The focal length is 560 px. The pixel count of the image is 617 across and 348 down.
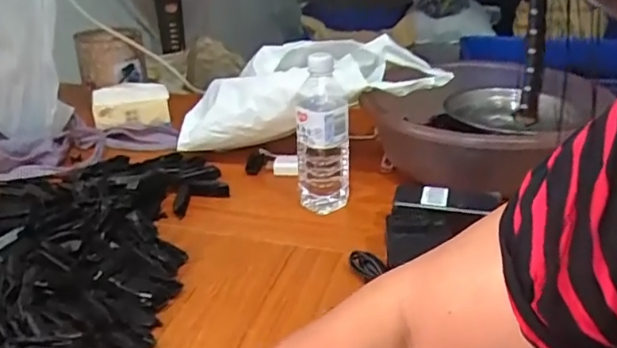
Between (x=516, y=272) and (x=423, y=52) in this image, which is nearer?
(x=516, y=272)

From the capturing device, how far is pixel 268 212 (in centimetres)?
76.6

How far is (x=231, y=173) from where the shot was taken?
34.74 inches

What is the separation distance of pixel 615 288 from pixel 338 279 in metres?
0.409

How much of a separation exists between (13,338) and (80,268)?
0.117 meters

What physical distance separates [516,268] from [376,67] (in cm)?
53.7

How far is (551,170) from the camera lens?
0.272 metres

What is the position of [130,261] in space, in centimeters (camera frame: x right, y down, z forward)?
(-20.3, 9.9, 64.0)

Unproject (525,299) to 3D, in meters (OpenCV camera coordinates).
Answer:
(0.104, 0.060, 0.269)

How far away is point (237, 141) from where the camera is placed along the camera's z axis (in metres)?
0.872

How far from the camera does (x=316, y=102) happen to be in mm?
714

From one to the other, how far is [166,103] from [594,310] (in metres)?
0.905

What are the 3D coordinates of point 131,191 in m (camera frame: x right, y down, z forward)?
(-0.238, 0.023, 0.753)

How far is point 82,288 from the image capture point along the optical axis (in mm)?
586

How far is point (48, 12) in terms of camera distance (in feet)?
2.971

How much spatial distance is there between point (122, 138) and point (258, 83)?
0.981ft

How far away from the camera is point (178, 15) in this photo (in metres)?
1.739

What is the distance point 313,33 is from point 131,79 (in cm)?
120.5

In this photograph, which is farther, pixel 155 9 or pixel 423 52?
pixel 423 52

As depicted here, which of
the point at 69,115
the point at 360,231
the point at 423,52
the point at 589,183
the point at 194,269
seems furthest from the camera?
the point at 423,52

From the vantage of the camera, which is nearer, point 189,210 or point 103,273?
point 103,273

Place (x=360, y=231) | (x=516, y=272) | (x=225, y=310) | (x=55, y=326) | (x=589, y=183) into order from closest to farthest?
(x=589, y=183) → (x=516, y=272) → (x=55, y=326) → (x=225, y=310) → (x=360, y=231)

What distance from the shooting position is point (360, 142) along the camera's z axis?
946mm
